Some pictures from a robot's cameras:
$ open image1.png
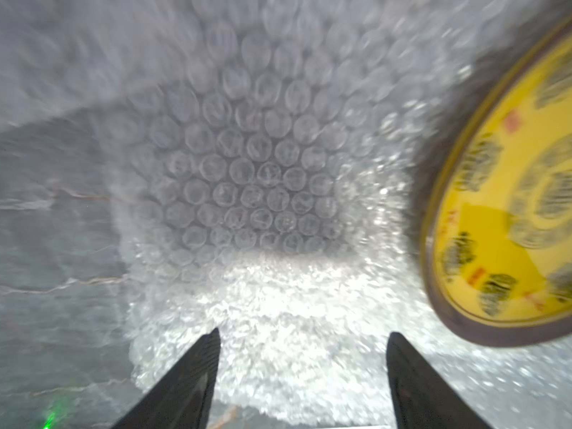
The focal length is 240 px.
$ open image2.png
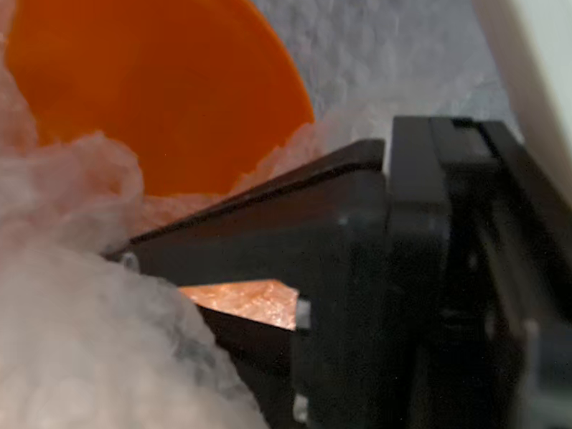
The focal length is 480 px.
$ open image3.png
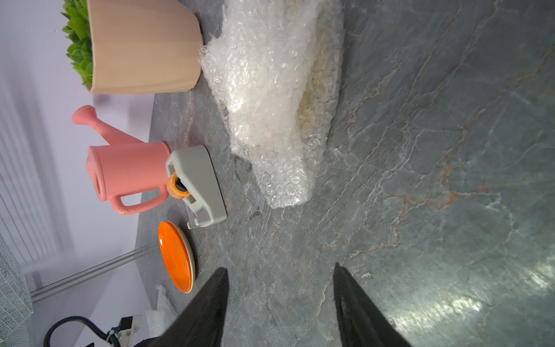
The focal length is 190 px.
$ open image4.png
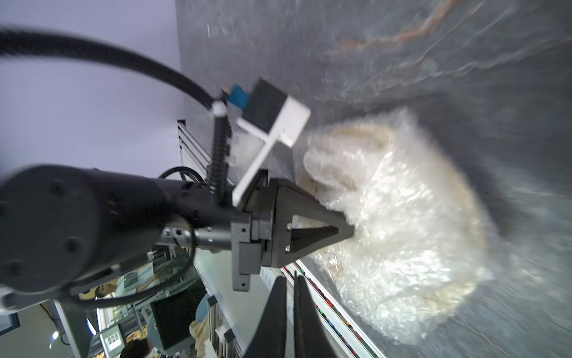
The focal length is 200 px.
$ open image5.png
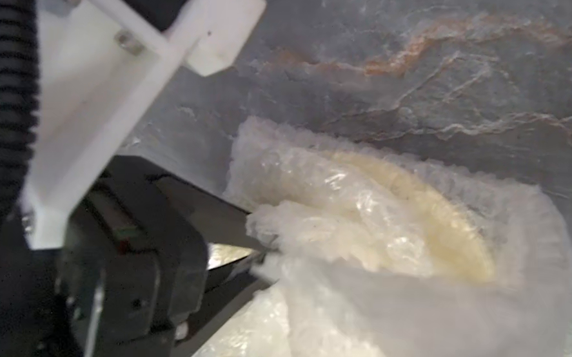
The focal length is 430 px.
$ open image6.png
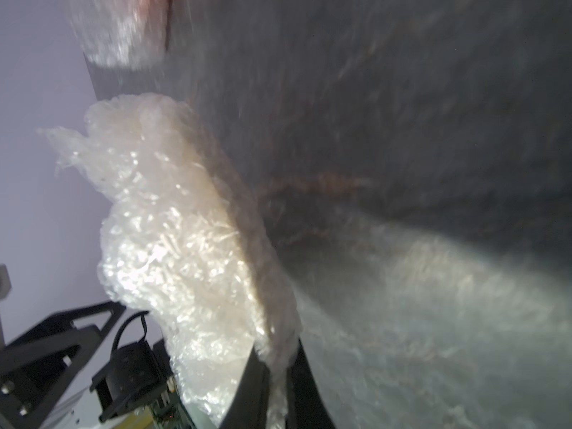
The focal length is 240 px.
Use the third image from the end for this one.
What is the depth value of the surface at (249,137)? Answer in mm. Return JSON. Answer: {"value_mm": 157}
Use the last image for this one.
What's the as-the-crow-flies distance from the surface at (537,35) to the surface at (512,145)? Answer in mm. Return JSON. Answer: {"value_mm": 29}
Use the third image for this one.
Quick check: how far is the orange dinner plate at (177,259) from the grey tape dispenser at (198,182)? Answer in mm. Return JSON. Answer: {"value_mm": 261}
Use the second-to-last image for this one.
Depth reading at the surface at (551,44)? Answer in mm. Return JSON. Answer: {"value_mm": 147}
